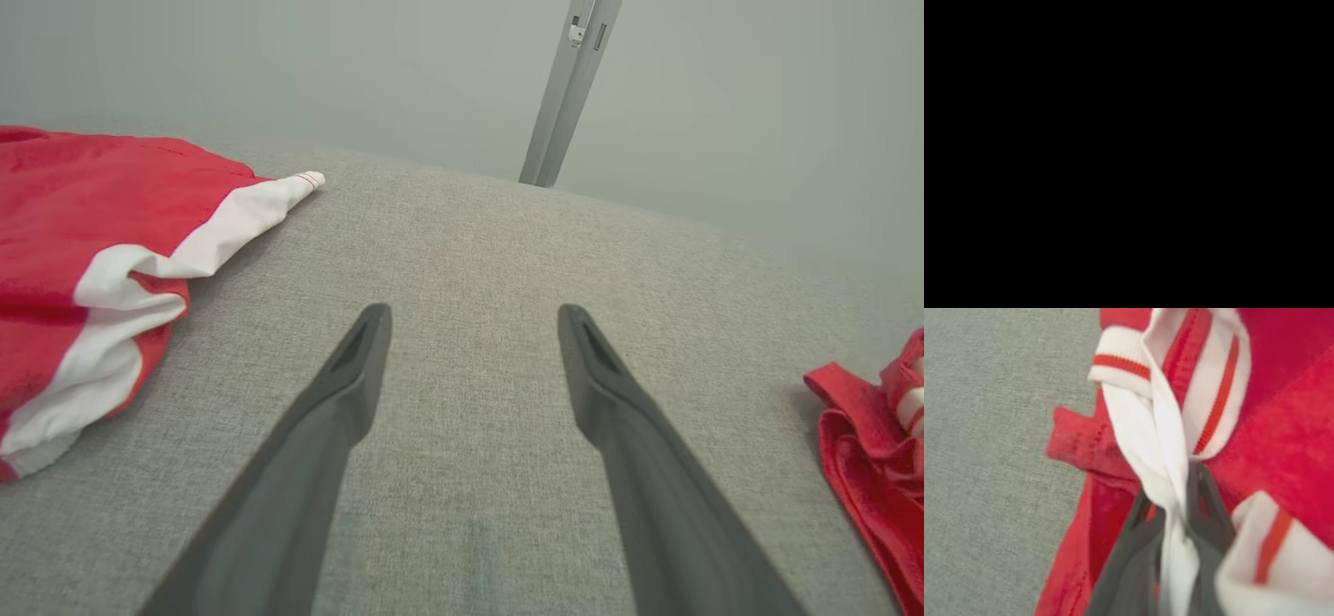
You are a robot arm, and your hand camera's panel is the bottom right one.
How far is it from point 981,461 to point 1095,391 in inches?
2.83

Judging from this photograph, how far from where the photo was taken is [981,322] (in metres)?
0.24

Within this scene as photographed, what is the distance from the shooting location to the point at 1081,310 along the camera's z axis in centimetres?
19.6

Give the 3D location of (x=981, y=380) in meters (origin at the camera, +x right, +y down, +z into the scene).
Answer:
(-0.086, -0.048, 0.218)

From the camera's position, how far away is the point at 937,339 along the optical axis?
0.26 m

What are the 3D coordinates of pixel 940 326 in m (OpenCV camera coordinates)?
(-0.137, -0.098, 0.269)

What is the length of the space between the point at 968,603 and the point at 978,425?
0.296 ft

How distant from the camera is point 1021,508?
0.17m

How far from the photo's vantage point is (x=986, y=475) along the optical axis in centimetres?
18.7

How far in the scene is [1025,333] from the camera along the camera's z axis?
214 millimetres

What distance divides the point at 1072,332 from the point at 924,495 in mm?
119

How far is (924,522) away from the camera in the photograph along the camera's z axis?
200mm

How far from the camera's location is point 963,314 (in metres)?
0.26

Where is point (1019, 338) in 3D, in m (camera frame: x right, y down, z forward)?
(-0.064, -0.073, 0.215)

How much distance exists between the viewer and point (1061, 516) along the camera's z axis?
156 millimetres

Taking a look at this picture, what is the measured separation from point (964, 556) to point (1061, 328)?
12.5 centimetres
